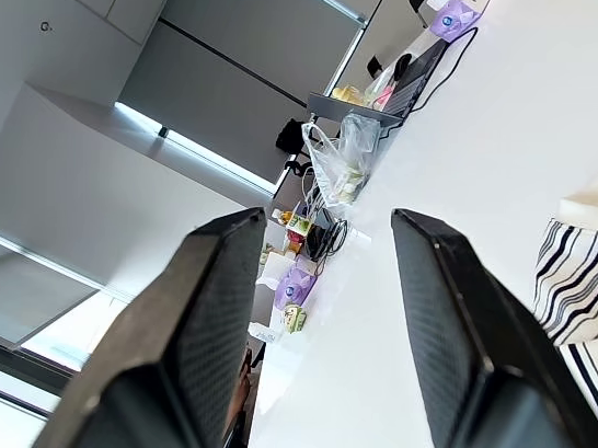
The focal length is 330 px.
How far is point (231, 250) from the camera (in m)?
0.076
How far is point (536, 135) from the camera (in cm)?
32.0
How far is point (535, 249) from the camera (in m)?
0.254
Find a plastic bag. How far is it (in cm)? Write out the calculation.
Position in the image: (342, 168)
Edge pixels: (314, 170), (375, 152)
Size in the image = sqrt((375 - 314)**2 + (170 - 152)**2) = 64 px
Real size ~ 16.9 cm
Depth = focal length * real size / size in the image = 330 * 16.9 / 64 = 87.1 cm
